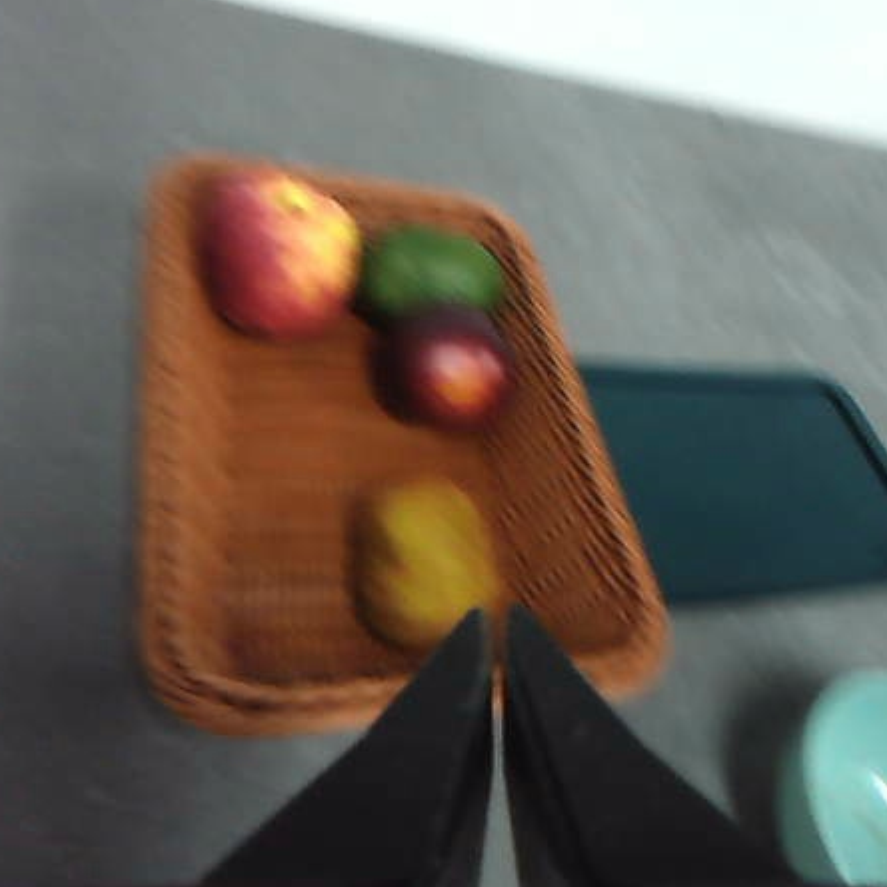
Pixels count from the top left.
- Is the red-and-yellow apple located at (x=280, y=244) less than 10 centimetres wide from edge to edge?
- Yes.
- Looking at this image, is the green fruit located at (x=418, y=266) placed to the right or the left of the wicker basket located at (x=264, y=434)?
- Right.
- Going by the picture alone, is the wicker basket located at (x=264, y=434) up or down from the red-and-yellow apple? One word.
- Down.
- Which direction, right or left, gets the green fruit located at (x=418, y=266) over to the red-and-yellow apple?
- Left.
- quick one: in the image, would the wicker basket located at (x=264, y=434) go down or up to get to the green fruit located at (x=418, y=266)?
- Up.
